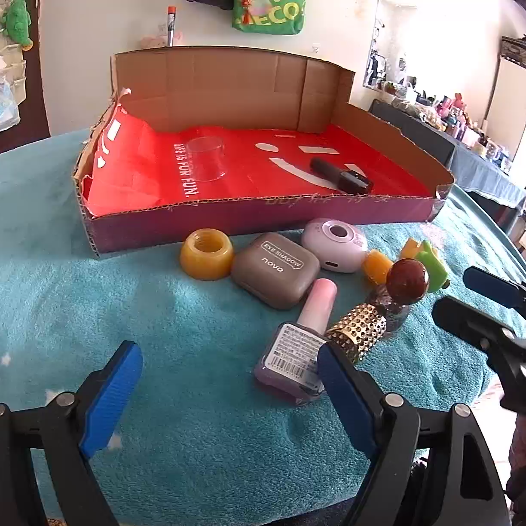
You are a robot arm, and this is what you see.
If I add a logo on one half, which half makes it overlap the part of the cardboard tray located at (181, 88), left or right?
Left.

If you faced the camera, which of your ears, left or right, would be nearer to the cardboard tray located at (181, 88)?
Right.

